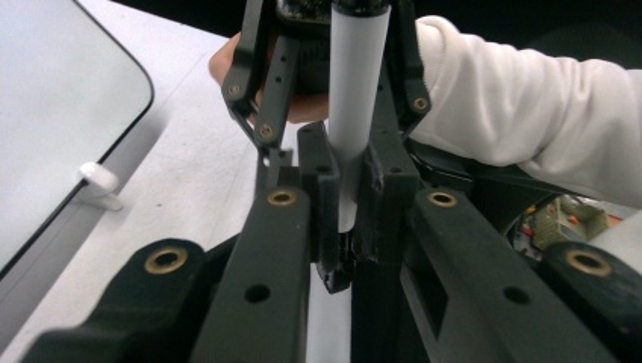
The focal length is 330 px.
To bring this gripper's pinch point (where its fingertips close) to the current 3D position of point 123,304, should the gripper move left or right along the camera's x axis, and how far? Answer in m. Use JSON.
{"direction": "left", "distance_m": 0.037}

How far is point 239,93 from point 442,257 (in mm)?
111

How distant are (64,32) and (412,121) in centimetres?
25.2

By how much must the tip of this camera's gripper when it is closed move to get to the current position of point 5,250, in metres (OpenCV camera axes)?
(-0.164, 0.039, 0.057)

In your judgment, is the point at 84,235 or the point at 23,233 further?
the point at 84,235

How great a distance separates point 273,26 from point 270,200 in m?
0.11

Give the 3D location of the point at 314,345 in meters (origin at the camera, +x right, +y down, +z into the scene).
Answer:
(-0.005, 0.105, 0.210)

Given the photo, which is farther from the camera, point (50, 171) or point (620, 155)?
point (620, 155)

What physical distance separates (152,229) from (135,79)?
0.13 meters

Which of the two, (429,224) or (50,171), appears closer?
(429,224)

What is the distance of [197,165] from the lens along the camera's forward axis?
288 millimetres

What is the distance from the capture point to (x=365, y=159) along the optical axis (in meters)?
0.10

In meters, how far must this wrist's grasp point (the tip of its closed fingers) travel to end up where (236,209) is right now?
0.18

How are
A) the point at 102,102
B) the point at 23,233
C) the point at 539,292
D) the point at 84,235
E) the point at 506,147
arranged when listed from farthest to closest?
the point at 506,147, the point at 102,102, the point at 84,235, the point at 23,233, the point at 539,292

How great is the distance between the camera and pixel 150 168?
0.27m

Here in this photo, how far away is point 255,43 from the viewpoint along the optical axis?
14.5 centimetres

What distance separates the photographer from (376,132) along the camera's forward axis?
103 millimetres

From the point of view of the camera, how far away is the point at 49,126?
20.1 cm

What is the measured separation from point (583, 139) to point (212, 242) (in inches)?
12.58

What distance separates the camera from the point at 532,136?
0.29 meters

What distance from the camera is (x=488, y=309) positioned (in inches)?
2.00

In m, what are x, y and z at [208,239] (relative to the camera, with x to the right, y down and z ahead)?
(-0.083, 0.043, 0.242)

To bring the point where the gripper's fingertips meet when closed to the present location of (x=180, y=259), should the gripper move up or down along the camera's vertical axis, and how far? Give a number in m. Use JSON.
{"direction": "down", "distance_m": 0.020}

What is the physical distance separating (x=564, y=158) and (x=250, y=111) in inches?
11.38

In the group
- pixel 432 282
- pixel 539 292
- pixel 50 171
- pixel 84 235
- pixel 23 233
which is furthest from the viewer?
pixel 84 235

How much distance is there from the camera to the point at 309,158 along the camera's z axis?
95 mm

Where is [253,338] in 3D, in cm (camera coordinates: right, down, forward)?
(-1.0, 2.3, 4.7)
